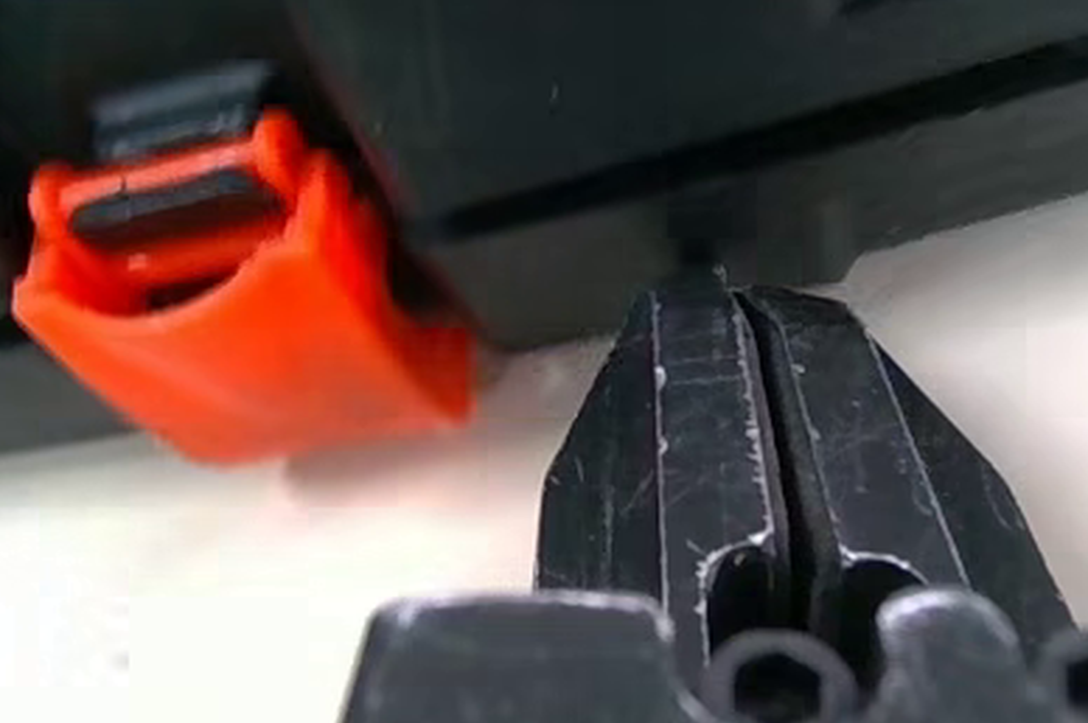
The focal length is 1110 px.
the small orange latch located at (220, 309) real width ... 3 centimeters
